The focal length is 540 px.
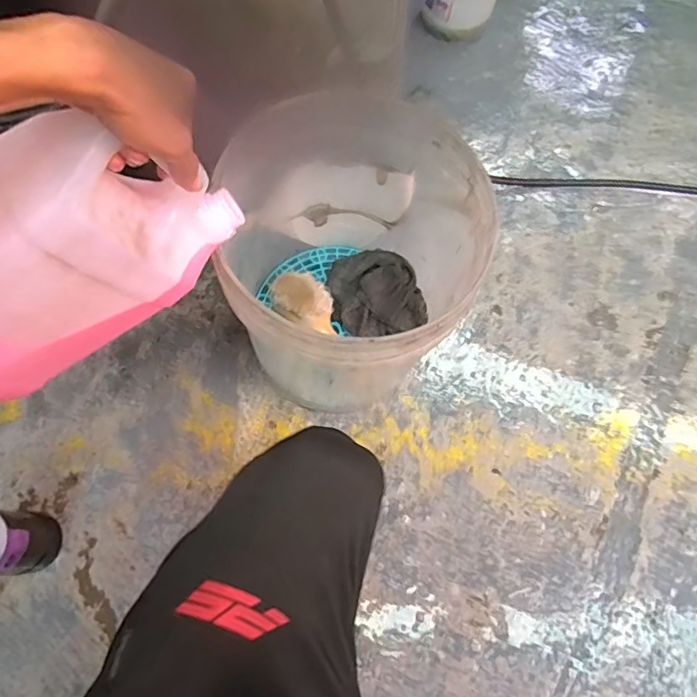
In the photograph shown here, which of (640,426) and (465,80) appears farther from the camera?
(465,80)

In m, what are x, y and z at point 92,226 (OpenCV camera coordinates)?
(-0.177, -0.084, 0.375)

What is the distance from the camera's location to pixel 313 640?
1.401ft

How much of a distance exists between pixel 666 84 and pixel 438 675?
1.257 m

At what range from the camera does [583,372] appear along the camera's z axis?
3.002ft

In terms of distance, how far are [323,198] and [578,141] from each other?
0.621 m

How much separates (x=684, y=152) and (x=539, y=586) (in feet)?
2.981

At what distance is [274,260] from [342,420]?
0.276 meters

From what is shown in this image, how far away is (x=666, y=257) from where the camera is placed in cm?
101.2

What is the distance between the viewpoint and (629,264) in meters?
1.003

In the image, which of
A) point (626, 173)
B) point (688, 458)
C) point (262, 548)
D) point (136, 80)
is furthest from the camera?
point (626, 173)

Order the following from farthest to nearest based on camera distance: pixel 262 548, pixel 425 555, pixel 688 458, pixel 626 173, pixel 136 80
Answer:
pixel 626 173 > pixel 688 458 > pixel 425 555 > pixel 262 548 > pixel 136 80

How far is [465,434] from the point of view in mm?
867

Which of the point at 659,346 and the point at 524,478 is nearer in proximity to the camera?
the point at 524,478

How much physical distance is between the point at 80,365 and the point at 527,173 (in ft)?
2.888

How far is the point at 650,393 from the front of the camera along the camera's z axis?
3.021 feet

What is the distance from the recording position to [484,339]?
92.4cm

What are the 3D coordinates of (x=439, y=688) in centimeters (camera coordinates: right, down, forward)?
(12.4, 46.3, 73.7)

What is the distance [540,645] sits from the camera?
2.517ft

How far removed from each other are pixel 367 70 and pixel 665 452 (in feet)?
2.427

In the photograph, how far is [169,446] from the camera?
829mm

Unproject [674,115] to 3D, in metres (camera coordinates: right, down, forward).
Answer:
(0.689, -0.493, 1.145)
